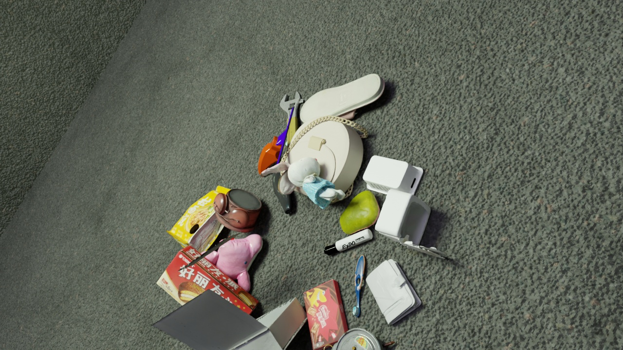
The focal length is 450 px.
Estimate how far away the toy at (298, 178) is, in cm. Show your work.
Opposite edges: (261, 173), (345, 196)
True span parallel to the image plane ≈ 20.3 cm
Span in pixels = √((345 - 261)² + (196 - 173)²) = 87 px
Distance from the camera = focal length × true span / span in pixels = 450 × 20.3 / 87 = 105.0 cm
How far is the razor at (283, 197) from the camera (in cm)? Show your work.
Opposite edges: (273, 174), (291, 211)
True span parallel to the image plane ≈ 11.2 cm
Span in pixels = √((291 - 273)² + (211 - 174)²) = 41 px
Distance from the camera = focal length × true span / span in pixels = 450 × 11.2 / 41 = 122.9 cm
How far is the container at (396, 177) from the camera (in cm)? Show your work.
Opposite edges: (365, 170), (419, 183)
True span parallel to the image plane ≈ 12.7 cm
Span in pixels = √((419 - 365)² + (183 - 170)²) = 56 px
Distance from the camera = focal length × true span / span in pixels = 450 × 12.7 / 56 = 102.1 cm
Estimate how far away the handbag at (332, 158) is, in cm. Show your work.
Opposite edges: (295, 132), (360, 168)
True span parallel to the image plane ≈ 19.1 cm
Span in pixels = √((360 - 295)² + (168 - 132)²) = 74 px
Distance from the camera = focal length × true span / span in pixels = 450 × 19.1 / 74 = 116.1 cm
